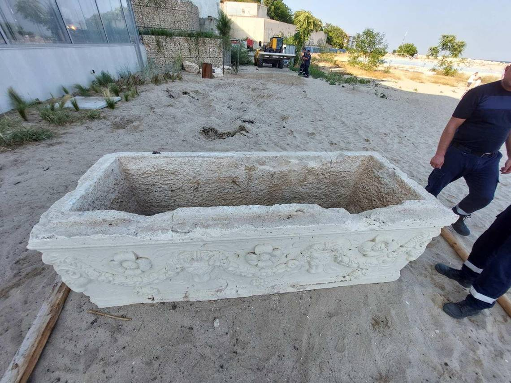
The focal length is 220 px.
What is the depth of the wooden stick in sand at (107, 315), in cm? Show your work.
Opposite edges: (87, 310), (131, 320)
True size: about 28.0 cm
Size in pixels = sqrt((131 - 87)^2 + (320 - 310)^2) = 45 px
Depth = focal length * true size / size in pixels = 220 * 28.0 / 45 = 136.9 cm
